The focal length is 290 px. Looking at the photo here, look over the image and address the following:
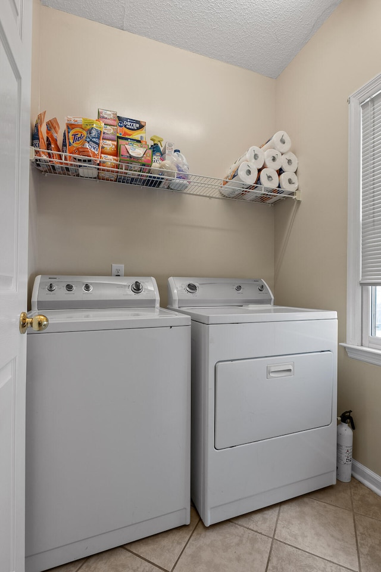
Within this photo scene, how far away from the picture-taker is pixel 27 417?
1.02 meters

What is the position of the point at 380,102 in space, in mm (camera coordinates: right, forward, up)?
(992, 1526, 958)

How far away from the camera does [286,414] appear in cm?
140

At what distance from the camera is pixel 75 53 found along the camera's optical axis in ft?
5.96

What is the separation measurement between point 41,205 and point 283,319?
60.4 inches

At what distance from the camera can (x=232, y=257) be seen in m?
2.24

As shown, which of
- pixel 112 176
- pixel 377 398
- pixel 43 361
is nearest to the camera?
pixel 43 361

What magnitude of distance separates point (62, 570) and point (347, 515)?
4.01 feet

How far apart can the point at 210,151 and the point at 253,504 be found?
216cm

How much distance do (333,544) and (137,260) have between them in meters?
1.72

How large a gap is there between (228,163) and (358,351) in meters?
1.56

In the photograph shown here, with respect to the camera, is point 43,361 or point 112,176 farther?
point 112,176

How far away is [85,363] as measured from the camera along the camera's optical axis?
3.57 feet

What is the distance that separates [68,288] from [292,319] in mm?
1175

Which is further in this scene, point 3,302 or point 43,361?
point 43,361

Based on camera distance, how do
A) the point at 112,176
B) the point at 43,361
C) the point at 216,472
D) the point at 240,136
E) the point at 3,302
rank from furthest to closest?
the point at 240,136
the point at 112,176
the point at 216,472
the point at 43,361
the point at 3,302

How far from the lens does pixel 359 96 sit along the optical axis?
5.28 ft

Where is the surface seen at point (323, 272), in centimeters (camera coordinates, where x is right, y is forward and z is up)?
(85, 186, 9)

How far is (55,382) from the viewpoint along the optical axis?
105cm

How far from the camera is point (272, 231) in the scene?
2387mm

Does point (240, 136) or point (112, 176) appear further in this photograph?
point (240, 136)

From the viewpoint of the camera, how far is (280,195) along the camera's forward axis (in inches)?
80.5

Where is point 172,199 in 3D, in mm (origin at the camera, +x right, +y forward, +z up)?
(-124, 2059, 611)
